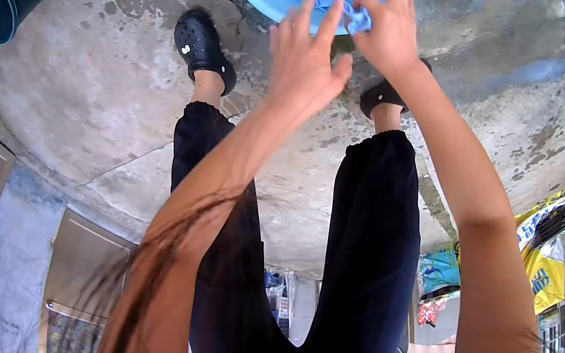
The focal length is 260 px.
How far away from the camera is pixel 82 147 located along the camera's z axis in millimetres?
1087

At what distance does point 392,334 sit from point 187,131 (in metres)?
0.577

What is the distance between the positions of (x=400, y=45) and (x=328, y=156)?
84.2 centimetres

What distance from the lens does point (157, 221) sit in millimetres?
271

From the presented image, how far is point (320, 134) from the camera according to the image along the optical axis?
0.972 metres

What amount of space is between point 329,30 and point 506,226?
1.012 feet

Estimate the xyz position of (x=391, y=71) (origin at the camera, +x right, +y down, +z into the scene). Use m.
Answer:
(0.132, -0.125, 0.280)

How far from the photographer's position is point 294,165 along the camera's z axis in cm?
117.0

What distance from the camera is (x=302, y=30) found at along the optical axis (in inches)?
10.75

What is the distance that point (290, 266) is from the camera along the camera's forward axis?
10.729 ft

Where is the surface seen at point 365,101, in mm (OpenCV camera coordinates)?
(268, -239, 800)

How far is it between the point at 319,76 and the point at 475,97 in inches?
31.86

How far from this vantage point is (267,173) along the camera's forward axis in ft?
4.070

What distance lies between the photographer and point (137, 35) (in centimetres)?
59.8

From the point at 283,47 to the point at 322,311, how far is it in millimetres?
538

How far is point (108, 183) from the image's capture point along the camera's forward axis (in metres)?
1.507

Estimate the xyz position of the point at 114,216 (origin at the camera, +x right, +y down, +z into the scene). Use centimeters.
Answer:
(-142.0, 36.8, 189.4)
